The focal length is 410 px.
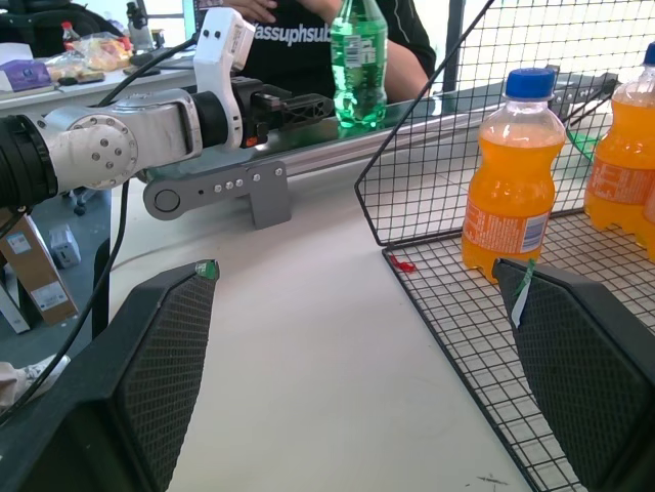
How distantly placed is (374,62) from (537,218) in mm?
265

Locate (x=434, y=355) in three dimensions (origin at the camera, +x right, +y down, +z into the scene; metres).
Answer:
(0.075, 0.074, 0.275)

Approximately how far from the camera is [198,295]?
0.087 m

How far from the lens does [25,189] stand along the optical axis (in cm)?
26.6

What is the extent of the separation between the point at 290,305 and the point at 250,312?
3.2 centimetres

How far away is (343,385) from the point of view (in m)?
0.259

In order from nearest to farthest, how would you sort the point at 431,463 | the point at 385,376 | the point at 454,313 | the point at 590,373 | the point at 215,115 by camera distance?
the point at 590,373, the point at 431,463, the point at 385,376, the point at 454,313, the point at 215,115

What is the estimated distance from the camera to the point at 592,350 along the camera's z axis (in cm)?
6.6

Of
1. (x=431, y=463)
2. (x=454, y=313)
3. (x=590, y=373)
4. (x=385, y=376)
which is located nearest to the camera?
(x=590, y=373)

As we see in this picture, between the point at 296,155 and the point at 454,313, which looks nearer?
the point at 454,313

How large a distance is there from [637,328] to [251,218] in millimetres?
414

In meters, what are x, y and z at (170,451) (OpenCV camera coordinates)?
(-0.027, 0.036, 0.070)

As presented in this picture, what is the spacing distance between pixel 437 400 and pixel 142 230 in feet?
1.170

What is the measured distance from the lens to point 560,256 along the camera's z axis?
352 millimetres

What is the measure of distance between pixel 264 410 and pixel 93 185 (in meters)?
0.208

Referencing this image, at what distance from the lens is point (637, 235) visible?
0.350 metres

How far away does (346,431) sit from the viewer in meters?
0.233

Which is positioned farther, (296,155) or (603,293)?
(296,155)

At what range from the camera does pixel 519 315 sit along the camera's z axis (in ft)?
0.291

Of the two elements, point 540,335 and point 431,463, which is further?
point 431,463

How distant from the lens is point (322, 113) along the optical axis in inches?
17.69

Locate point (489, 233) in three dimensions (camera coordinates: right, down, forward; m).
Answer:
(0.126, -0.010, 0.306)

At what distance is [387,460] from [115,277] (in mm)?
294
